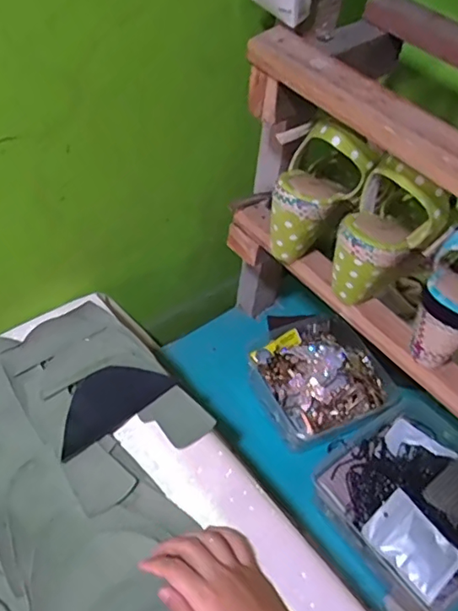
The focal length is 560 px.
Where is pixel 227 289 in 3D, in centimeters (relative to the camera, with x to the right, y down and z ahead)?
(-0.3, -2.4, 86.2)

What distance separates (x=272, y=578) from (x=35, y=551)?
0.701 feet

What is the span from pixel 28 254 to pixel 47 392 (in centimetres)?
14.7

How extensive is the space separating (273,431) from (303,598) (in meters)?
0.265

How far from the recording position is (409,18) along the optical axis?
57.1 cm

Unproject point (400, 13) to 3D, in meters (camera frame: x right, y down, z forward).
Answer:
(0.174, -0.297, 0.580)

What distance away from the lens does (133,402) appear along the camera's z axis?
583 mm

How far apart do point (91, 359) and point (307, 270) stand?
10.10 inches

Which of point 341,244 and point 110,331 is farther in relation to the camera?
point 110,331

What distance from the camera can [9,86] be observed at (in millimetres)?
468

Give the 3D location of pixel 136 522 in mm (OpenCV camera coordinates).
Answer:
(-88, 206, 517)

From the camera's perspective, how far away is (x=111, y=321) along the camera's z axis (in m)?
0.641

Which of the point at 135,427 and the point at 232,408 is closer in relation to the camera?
the point at 135,427

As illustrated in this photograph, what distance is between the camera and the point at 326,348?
75.5 cm

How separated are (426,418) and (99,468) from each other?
16.76 inches

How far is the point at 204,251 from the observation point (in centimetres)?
80.8

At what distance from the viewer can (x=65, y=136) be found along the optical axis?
52.5cm

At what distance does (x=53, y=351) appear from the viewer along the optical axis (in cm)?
61.8

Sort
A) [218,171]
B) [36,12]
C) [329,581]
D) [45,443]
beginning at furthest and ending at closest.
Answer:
[218,171]
[45,443]
[329,581]
[36,12]

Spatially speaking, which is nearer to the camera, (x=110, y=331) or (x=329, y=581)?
(x=329, y=581)

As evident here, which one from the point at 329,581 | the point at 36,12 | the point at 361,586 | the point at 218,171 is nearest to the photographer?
the point at 36,12

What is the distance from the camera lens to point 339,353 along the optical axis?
75.6 cm

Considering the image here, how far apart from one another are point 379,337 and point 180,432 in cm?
22.4
